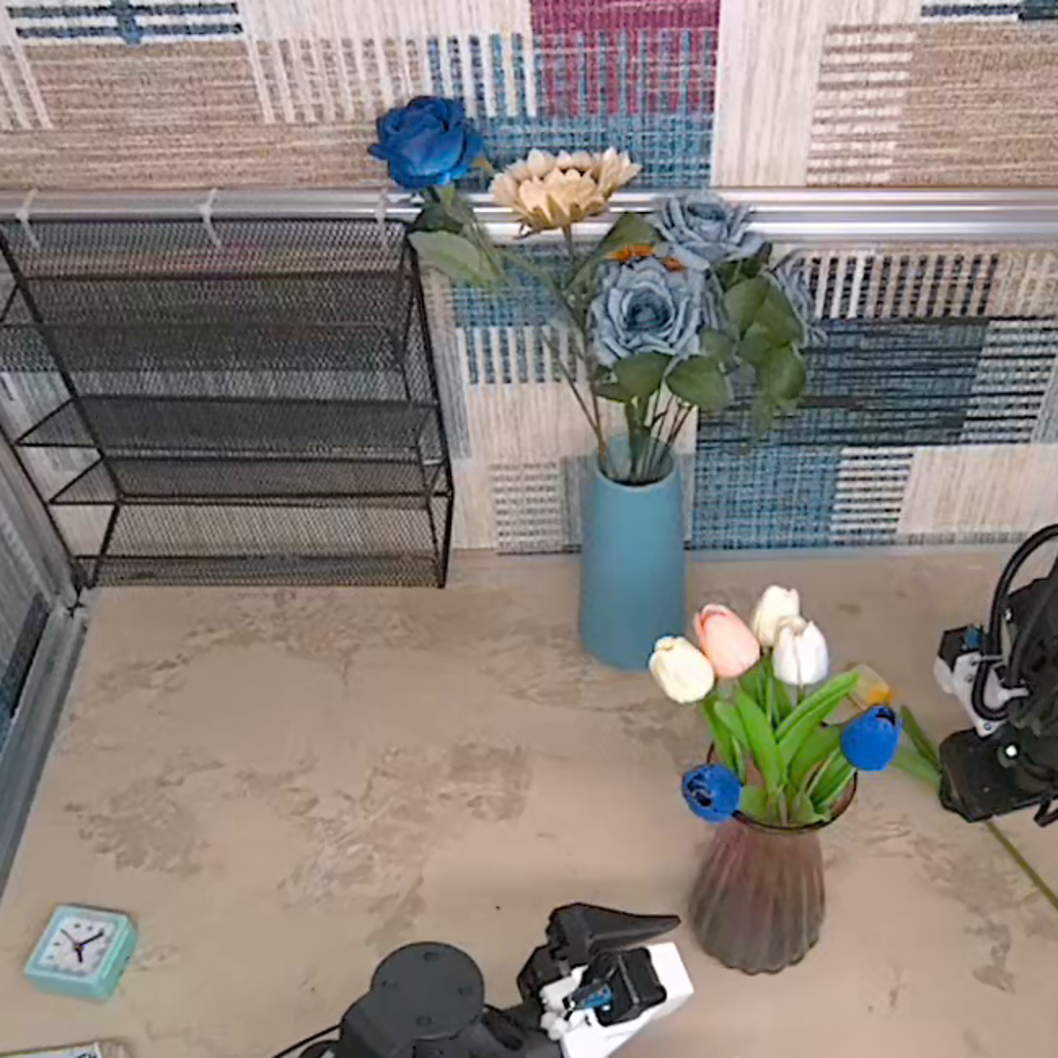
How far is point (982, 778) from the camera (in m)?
0.934
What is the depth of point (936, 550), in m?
1.280
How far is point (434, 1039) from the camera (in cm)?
59.4
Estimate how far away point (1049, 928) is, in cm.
98.2
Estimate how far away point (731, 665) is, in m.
0.767
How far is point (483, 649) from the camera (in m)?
1.169
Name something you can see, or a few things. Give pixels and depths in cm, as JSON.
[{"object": "red ribbed glass vase", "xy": [760, 895], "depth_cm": 98.6}, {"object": "pink tulip stem", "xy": [729, 638], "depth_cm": 77.1}, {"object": "blue tulip stem", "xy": [714, 793], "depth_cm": 71.4}, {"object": "black wire shelf rack", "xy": [198, 400], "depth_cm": 113.0}]
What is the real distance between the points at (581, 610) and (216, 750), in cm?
34.9
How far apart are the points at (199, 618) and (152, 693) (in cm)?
9.9
